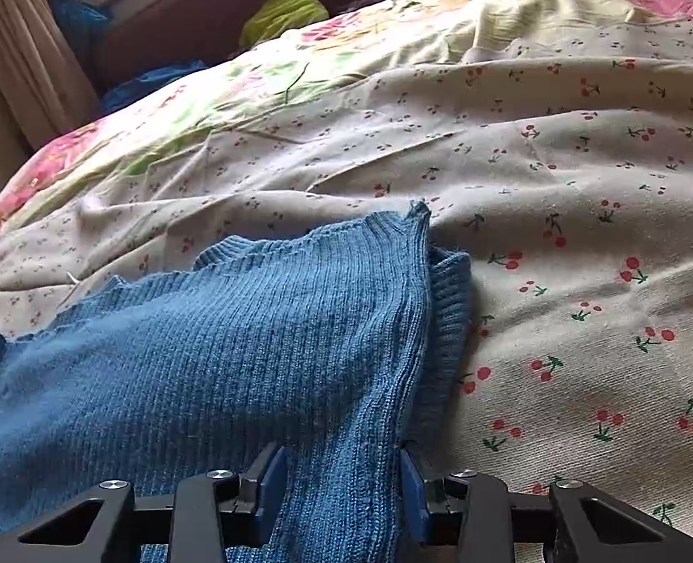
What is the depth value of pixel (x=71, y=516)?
2.6 inches
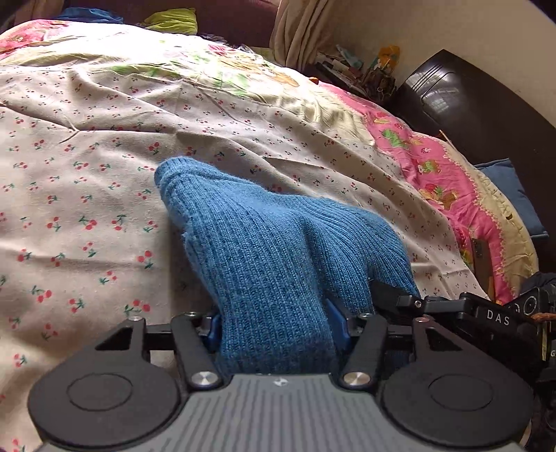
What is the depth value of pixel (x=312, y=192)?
14.0 inches
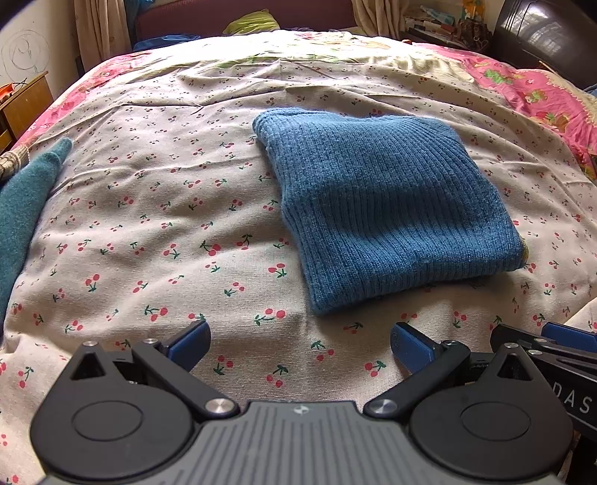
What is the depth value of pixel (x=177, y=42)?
51.6 inches
